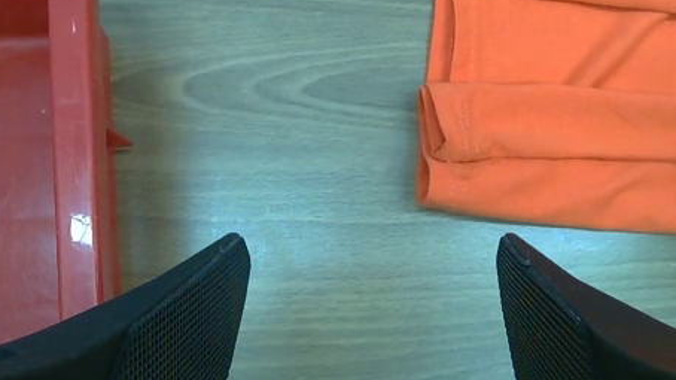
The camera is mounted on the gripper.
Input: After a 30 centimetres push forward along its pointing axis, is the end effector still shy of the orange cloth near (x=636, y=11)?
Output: No.
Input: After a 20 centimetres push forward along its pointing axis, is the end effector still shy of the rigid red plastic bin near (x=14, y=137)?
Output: No.
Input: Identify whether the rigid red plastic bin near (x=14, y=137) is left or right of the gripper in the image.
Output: Left.
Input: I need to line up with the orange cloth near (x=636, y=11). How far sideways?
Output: Right by 13.8 centimetres.
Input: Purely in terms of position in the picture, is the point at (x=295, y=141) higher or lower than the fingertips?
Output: Higher.
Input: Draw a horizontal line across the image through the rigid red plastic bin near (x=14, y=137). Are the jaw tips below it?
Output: Yes.
